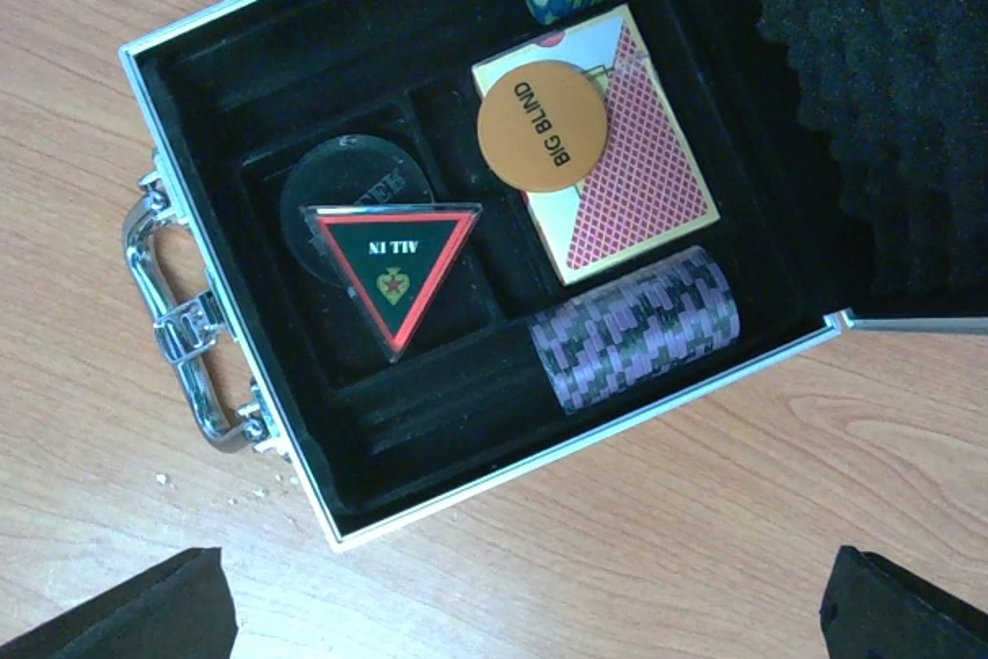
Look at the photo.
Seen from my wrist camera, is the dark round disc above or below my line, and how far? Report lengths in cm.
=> up by 2.9cm
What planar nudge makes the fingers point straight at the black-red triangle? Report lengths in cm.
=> left by 5.3cm, then up by 0.1cm
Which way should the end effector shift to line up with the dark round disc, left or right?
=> left
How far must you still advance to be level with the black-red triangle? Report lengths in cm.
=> 16.8cm
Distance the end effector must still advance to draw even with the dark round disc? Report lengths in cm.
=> 18.8cm
